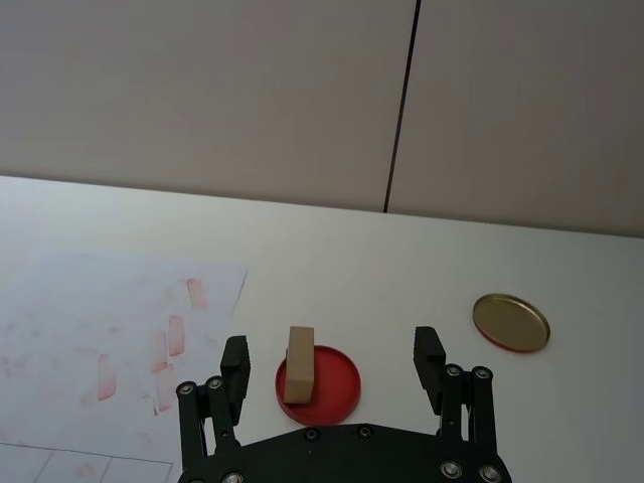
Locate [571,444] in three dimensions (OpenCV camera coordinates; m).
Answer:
(0.180, 0.146, 0.282)

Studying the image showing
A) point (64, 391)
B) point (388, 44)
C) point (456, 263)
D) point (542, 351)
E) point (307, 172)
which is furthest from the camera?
point (307, 172)

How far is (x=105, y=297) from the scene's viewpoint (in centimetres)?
37.5

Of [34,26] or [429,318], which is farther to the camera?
[34,26]

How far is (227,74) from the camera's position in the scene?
41.7 centimetres

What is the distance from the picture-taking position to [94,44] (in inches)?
16.26

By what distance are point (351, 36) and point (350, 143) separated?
0.110 m

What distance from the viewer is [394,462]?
10.2cm

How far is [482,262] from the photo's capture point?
435 millimetres

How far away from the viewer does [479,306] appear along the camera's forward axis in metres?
0.380

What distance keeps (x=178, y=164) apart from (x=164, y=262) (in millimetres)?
140

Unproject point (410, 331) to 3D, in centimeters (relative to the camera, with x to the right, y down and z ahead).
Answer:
(8.1, 8.1, 35.8)

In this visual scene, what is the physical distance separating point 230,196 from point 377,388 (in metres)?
0.310

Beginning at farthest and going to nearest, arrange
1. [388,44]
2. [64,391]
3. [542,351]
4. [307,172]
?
[307,172], [388,44], [542,351], [64,391]

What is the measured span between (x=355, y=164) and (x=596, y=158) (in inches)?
10.22

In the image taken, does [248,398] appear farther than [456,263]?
No

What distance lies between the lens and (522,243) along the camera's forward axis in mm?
461

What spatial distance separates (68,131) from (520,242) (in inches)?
22.03

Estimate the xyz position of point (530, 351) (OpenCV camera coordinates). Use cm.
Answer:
(18.1, 9.5, 33.9)

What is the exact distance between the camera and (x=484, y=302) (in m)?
0.384

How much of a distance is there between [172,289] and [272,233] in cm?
12.6

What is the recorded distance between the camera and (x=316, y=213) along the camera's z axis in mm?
488

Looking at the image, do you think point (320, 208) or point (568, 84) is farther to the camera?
point (320, 208)
